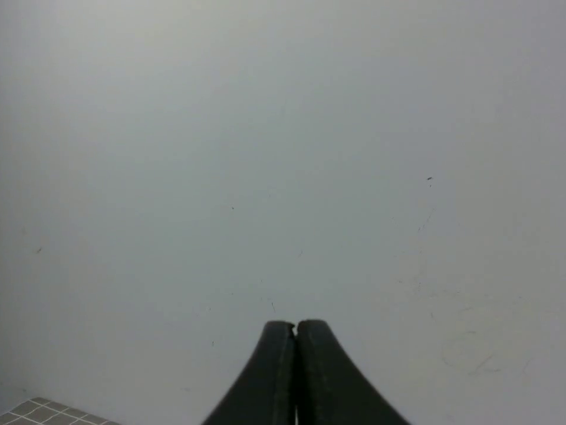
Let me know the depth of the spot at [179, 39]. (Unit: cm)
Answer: About 67.6 centimeters
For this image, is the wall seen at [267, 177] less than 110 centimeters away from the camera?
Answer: Yep
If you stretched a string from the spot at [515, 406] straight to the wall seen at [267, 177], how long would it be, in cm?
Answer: About 36.5 centimeters
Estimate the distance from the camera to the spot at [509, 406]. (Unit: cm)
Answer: About 55.4 centimeters
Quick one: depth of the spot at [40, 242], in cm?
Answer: About 86.2 centimeters
